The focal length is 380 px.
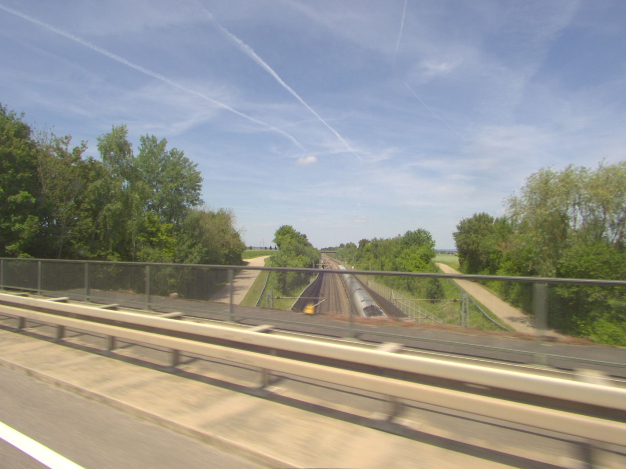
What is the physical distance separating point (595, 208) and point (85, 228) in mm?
36441

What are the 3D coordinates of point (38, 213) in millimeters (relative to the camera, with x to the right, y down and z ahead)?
(-14988, -1063, 21028)

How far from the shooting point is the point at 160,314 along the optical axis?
306 inches

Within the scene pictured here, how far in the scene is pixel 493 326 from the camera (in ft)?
104

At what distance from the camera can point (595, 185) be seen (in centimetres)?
2848

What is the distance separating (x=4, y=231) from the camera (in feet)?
60.7

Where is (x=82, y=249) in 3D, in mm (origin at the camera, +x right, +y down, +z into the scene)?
(-14352, 885, 23970)

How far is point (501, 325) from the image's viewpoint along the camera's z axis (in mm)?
32012

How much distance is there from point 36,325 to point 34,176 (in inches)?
824

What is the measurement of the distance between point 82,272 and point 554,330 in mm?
33460

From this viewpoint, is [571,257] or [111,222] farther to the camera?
[571,257]

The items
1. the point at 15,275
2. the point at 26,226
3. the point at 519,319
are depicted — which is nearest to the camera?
the point at 15,275

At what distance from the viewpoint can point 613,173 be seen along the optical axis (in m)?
27.2

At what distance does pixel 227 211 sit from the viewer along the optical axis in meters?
71.5

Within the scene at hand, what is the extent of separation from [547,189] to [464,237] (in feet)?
115

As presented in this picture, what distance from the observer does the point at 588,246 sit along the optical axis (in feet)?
103

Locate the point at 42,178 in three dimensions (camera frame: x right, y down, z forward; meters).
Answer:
(-14.74, -2.95, 20.99)

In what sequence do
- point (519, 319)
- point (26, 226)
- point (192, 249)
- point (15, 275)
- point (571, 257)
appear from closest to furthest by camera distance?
point (15, 275) < point (26, 226) < point (571, 257) < point (519, 319) < point (192, 249)

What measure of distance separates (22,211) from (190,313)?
2077 cm

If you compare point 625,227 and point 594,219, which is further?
point 594,219

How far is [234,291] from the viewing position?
6889 millimetres

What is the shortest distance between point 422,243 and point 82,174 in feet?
217

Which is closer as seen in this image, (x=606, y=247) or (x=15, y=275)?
(x=15, y=275)
